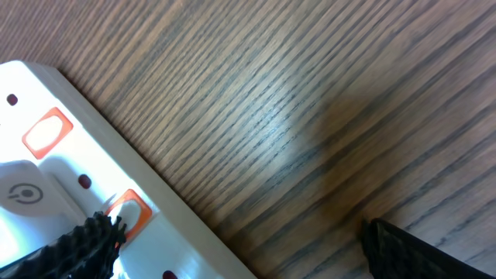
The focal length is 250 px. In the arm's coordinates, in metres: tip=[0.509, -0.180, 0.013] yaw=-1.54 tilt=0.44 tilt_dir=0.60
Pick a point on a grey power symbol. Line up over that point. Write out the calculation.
Grey power symbol: at (29, 196)
Spot straight below the gripper: (255, 213)
Gap right in the picture ≈ -0.072 m
Gap up in the picture ≈ 0.015 m
Picture right, in the arm's axes = (cos(yaw), sin(yaw)) = (cos(-1.54), sin(-1.54)) = (0.031, -1.000)
Picture up, in the arm's axes = (-sin(yaw), cos(yaw)) = (1.000, 0.031)
Move = gap right × picture right + gap up × picture up = -0.072 × (0.031, -1.000) + 0.015 × (1.000, 0.031) = (0.013, 0.072) m
New position = tip + move = (0.509, -0.180) + (0.013, 0.072) = (0.522, -0.108) m
Distance to move = √(0.013² + 0.072²) = 0.073 m
Already lined up (within 0.02 m)? 0.073 ≥ 0.02, so no
